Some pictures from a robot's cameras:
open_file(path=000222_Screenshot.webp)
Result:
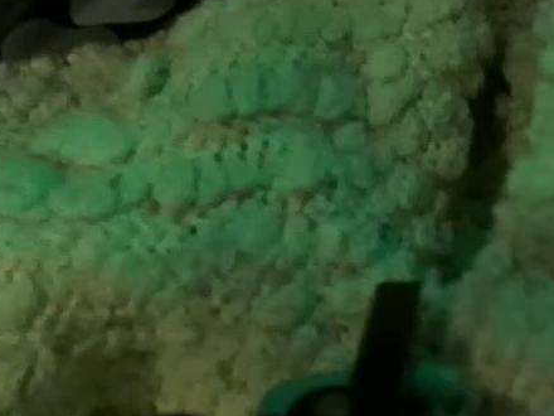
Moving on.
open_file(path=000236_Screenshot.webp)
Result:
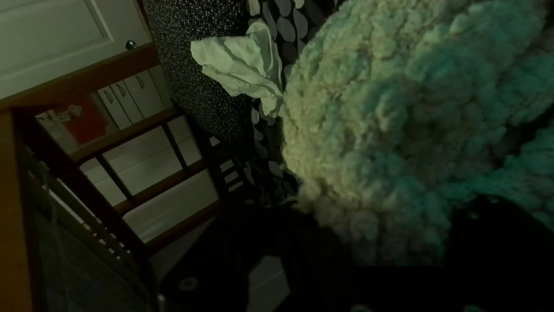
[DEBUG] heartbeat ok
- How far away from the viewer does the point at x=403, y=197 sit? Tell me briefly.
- The point at x=403, y=197 sits about 103 millimetres away.
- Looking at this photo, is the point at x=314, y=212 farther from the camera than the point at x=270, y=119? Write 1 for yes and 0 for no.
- 0
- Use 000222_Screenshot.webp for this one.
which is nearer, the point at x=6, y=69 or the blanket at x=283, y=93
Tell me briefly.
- Should be the blanket at x=283, y=93.
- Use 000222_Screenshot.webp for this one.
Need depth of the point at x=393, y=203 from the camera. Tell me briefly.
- Close to 193 millimetres.
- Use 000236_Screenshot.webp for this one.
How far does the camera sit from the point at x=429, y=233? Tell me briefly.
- 100 millimetres from the camera.
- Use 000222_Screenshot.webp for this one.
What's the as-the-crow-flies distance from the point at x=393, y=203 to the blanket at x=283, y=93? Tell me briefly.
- 34 millimetres or so.
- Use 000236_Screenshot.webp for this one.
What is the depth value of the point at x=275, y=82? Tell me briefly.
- Its depth is about 755 millimetres.
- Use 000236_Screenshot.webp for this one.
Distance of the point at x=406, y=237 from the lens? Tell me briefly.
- Maybe 101 millimetres.
